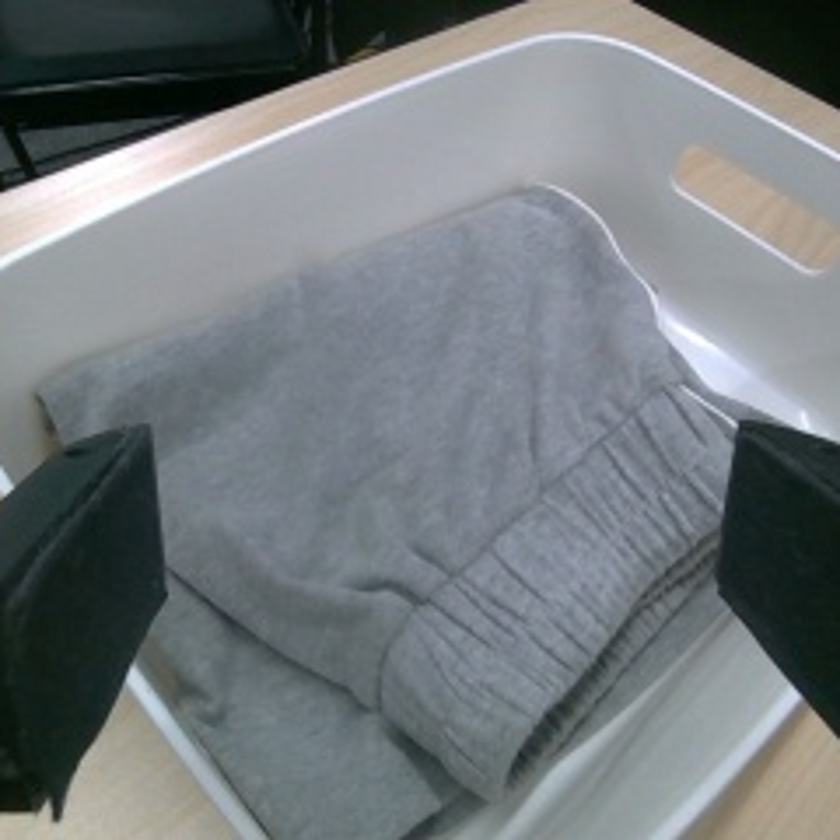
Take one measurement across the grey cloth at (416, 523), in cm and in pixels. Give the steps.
True size ≈ 17.7 cm
Opposite edges: (160, 637), (694, 400)
Apparent size = √((694 - 160)² + (637 - 400)²) = 584 px
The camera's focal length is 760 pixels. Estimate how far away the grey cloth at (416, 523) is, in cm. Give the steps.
Distance from the camera = focal length · true size / apparent size = 760 · 17.7 / 584 = 23.0 cm
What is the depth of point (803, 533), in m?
0.080
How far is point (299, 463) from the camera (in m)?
0.240
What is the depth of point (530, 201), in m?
0.330
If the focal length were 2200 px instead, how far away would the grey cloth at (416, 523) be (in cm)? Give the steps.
Distance from the camera = focal length · true size / apparent size = 2200 · 17.7 / 584 = 66.7 cm
